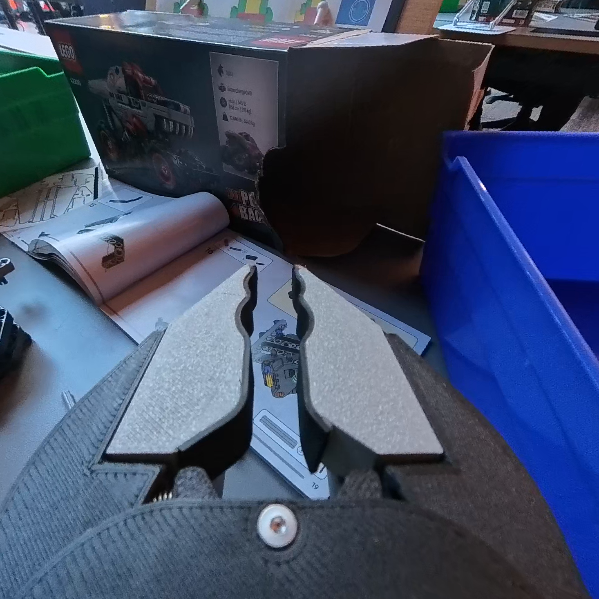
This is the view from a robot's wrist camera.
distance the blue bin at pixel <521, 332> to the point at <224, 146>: 220mm
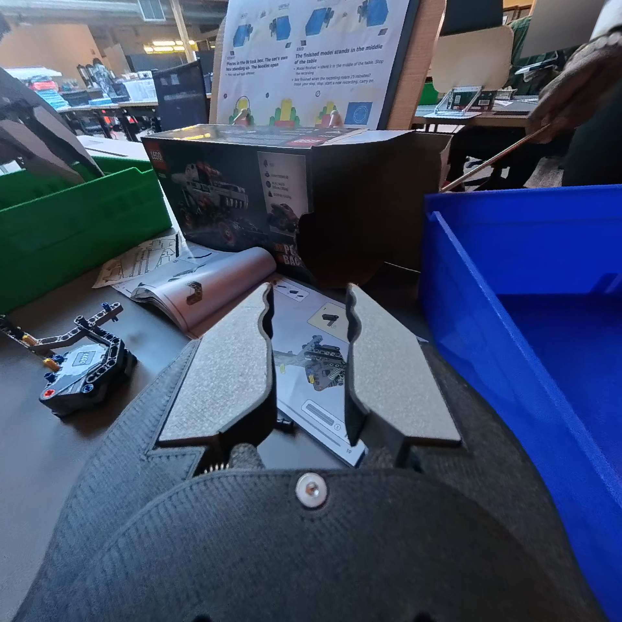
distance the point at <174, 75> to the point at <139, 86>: 2399mm
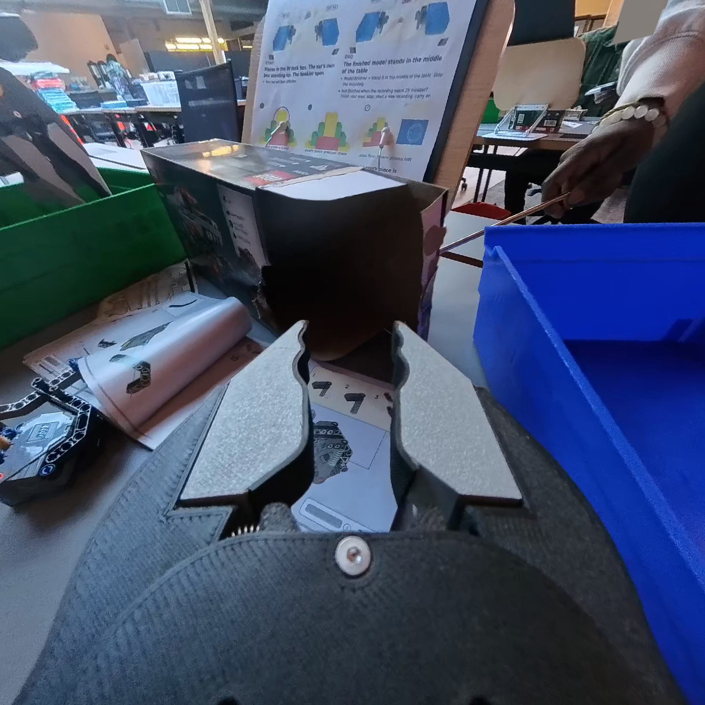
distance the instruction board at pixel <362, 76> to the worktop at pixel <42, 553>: 496mm
